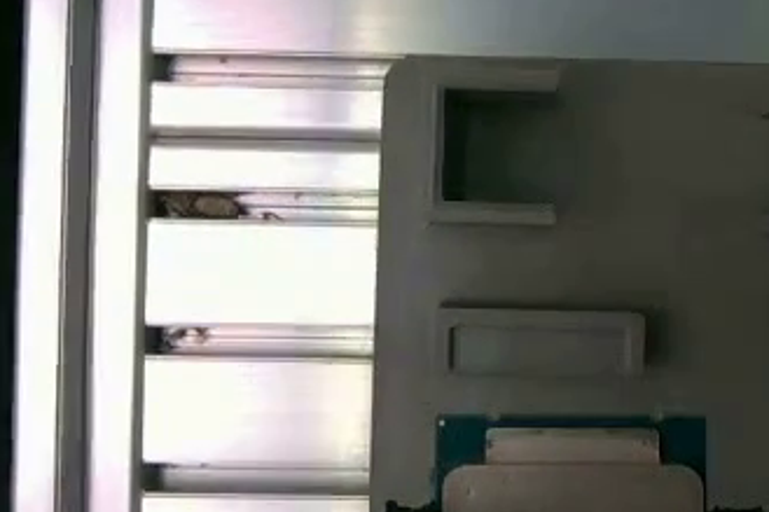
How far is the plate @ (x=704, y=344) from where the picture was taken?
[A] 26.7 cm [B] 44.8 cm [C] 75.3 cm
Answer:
A
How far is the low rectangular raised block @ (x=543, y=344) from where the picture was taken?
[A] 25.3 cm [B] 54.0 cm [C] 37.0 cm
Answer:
A
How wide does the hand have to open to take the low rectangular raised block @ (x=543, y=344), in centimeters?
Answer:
1.8 cm.
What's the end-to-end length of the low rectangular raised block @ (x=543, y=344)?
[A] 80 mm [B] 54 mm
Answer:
B
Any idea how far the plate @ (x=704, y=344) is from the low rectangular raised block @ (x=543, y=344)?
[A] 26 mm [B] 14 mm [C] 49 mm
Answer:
C
